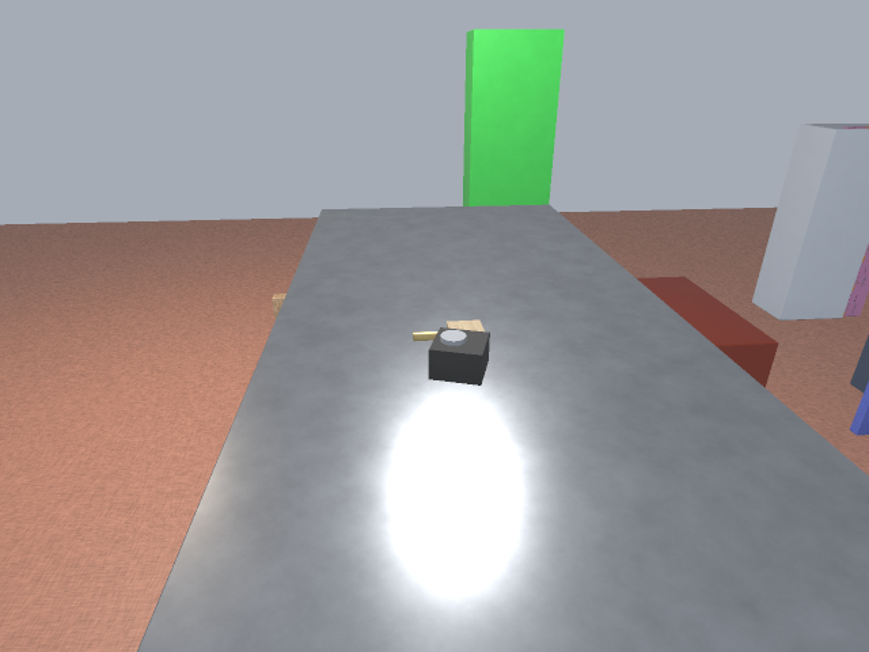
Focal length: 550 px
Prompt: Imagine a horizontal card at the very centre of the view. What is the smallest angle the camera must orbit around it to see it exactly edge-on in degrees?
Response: 26 deg

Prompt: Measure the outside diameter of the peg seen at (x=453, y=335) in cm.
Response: 4 cm

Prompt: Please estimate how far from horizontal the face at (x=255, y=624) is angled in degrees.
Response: 0 deg

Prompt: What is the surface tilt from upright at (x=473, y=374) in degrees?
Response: 0 deg

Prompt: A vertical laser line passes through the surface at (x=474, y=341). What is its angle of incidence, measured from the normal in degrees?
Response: 0 deg

